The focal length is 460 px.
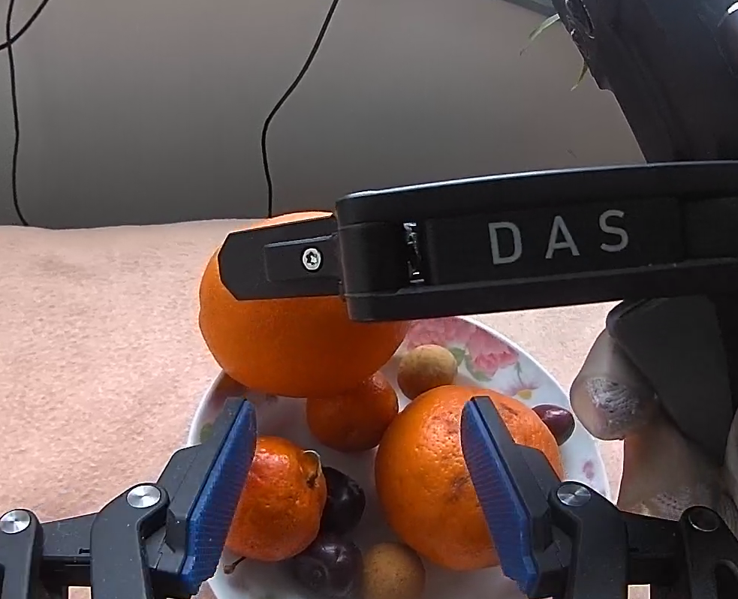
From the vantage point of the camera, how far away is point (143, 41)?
0.928ft

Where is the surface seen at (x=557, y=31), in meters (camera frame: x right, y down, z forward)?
(0.209, -0.293, 0.414)

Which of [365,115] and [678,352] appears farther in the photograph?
[365,115]

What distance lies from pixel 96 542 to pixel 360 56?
1.311 feet

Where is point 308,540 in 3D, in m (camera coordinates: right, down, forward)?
(-0.018, 0.075, 0.128)

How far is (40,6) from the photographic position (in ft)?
0.69

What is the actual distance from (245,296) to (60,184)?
13.12 inches

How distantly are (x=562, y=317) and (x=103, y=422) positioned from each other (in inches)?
11.48

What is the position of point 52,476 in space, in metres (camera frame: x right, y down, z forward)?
(-0.127, 0.072, 0.144)

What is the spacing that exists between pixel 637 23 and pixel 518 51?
415 millimetres

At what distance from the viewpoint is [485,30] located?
38.9cm

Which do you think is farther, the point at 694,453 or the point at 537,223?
the point at 694,453

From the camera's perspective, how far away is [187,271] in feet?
0.80

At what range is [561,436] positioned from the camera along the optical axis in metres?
0.19

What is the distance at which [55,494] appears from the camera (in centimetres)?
14.0

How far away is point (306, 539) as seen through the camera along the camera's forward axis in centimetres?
12.6

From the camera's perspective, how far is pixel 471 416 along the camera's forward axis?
0.11 m

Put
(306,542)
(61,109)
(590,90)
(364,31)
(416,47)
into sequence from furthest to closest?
(590,90) > (416,47) > (364,31) > (61,109) > (306,542)

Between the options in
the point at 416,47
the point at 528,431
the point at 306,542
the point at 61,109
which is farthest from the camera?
the point at 416,47

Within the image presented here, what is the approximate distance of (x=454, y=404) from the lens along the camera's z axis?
0.531 ft

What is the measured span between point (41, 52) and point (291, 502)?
0.36 m

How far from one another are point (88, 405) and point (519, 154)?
520 millimetres

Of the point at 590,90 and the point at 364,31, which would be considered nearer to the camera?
the point at 364,31
